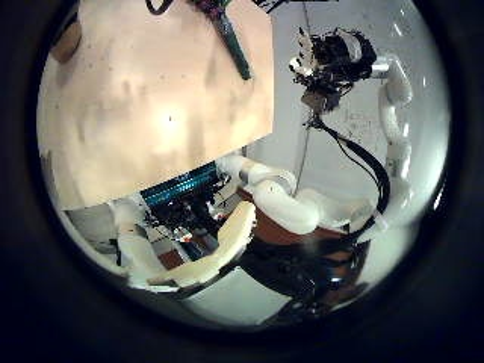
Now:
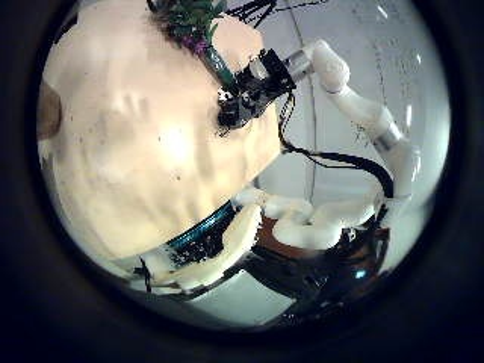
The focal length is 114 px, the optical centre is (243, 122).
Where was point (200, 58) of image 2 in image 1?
[212, 22]
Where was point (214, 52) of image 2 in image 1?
[225, 19]
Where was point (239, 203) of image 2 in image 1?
[224, 169]
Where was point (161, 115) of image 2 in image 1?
[168, 58]
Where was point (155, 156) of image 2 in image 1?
[153, 92]
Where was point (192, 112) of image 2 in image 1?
[196, 64]
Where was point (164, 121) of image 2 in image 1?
[169, 64]
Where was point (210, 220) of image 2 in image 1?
[192, 180]
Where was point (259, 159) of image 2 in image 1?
[250, 130]
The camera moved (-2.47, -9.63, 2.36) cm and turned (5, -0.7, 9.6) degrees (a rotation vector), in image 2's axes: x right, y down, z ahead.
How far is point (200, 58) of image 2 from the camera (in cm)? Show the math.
Match in image 1: (212, 22)
Lens distortion: too large to triangulate
Estimated depth ≈ 30.8 cm
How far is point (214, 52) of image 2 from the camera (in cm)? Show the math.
Match in image 1: (225, 19)
Lens distortion: too large to triangulate
Estimated depth ≈ 29.0 cm
